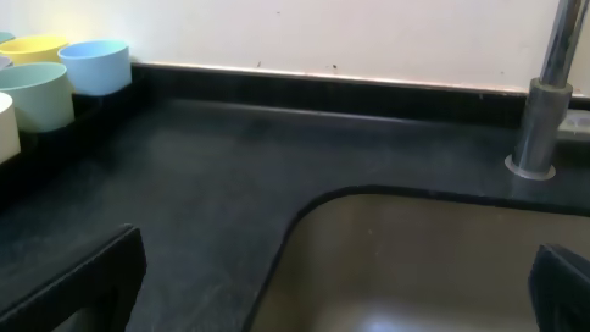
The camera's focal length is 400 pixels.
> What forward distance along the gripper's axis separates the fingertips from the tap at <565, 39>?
26.9 cm
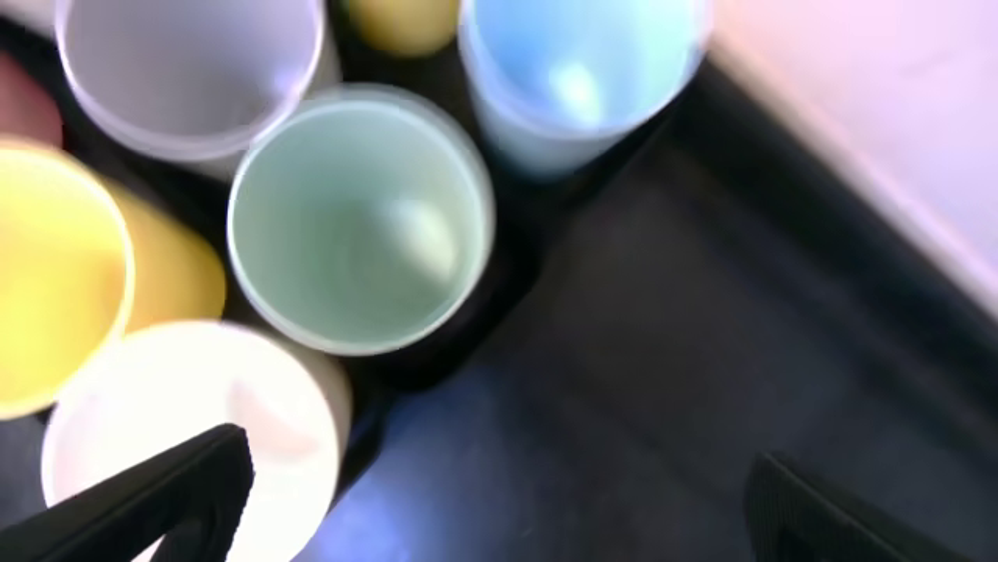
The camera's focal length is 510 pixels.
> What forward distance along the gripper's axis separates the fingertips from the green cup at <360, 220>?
15.0 cm
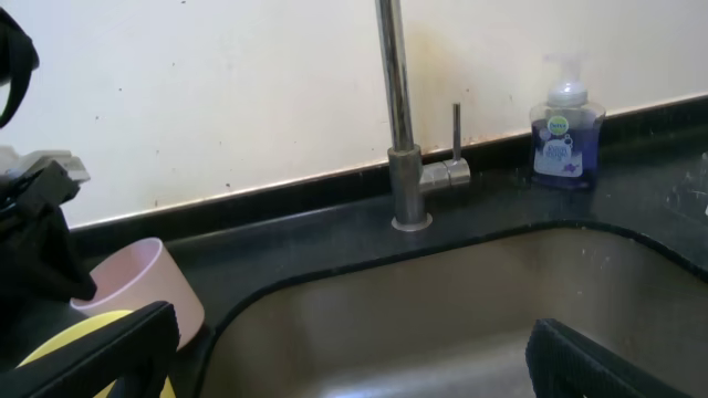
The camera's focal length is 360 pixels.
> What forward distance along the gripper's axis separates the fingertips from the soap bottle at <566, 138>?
35.2 cm
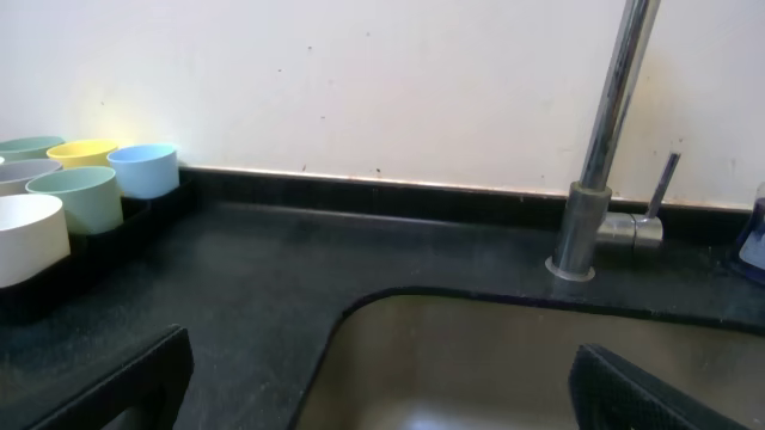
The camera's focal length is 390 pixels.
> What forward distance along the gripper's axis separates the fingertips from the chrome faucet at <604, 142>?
27.0 cm
